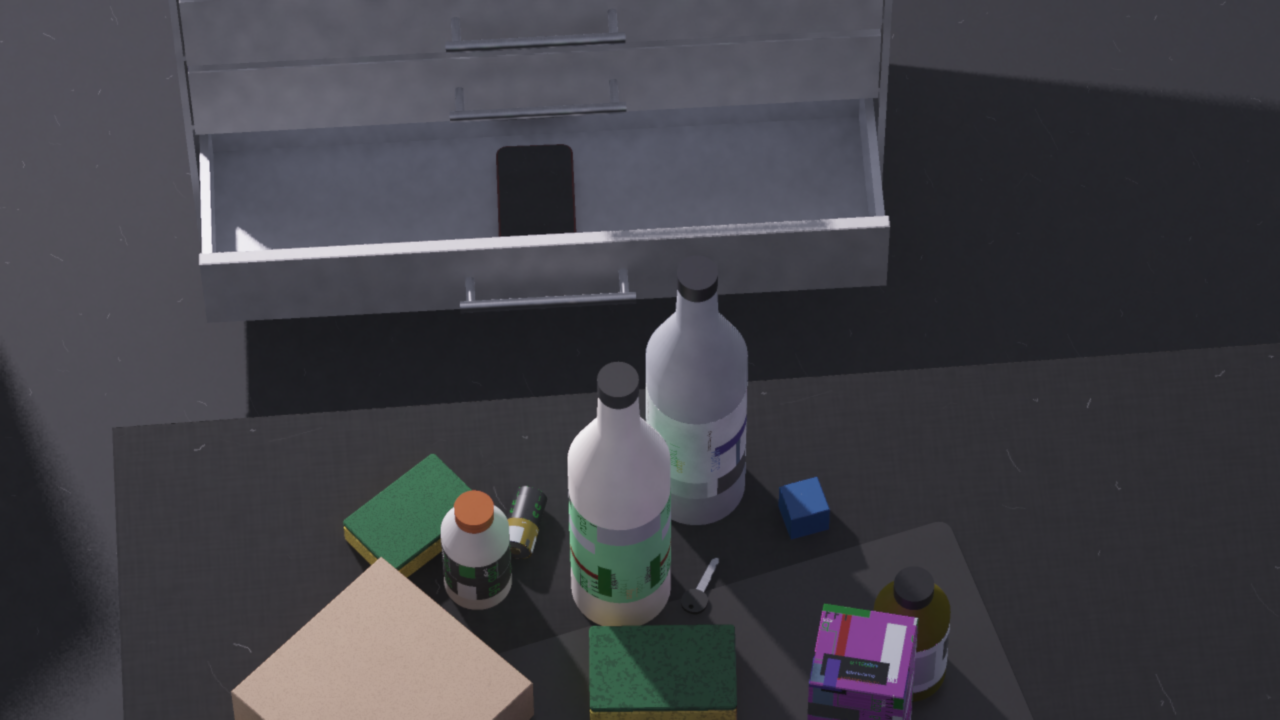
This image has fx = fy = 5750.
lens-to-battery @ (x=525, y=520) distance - 14 feet
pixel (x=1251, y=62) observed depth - 18 feet
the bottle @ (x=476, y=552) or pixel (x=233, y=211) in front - the bottle @ (x=476, y=552)
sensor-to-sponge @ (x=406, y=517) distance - 14 feet
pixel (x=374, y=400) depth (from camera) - 18 feet
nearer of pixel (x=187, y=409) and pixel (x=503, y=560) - pixel (x=503, y=560)
